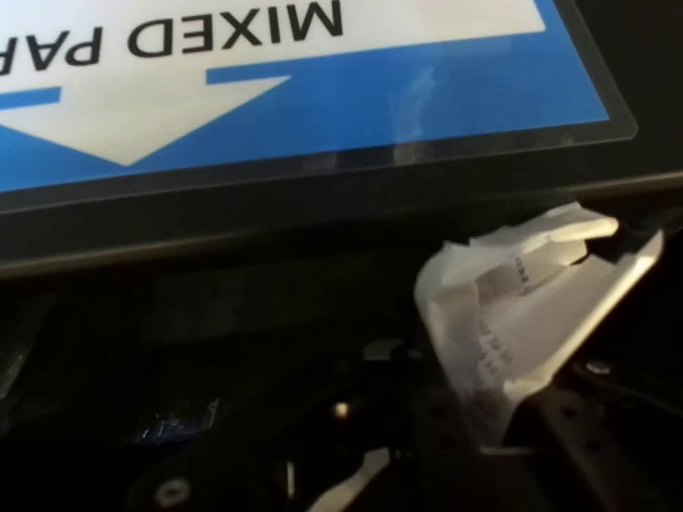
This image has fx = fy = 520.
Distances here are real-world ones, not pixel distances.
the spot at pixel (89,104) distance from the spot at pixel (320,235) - 0.09 m
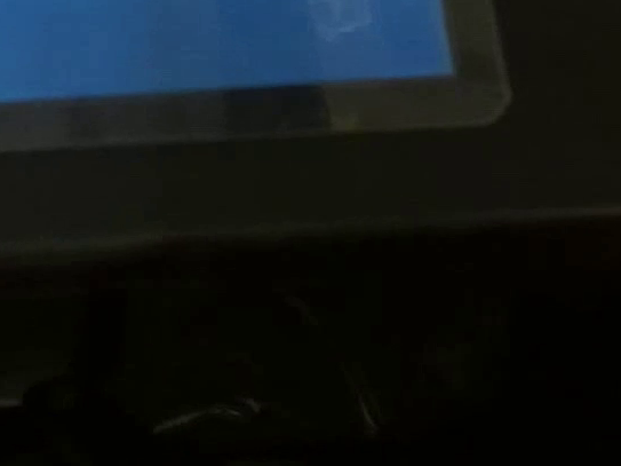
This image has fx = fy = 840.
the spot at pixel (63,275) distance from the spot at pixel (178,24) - 0.04 m
